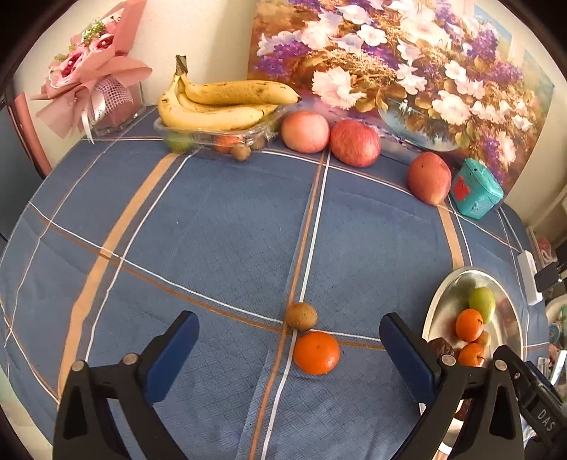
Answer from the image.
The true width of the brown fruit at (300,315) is 2.6 cm.
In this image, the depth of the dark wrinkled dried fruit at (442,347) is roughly 15.0 cm.
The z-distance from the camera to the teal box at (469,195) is 26.3 cm.
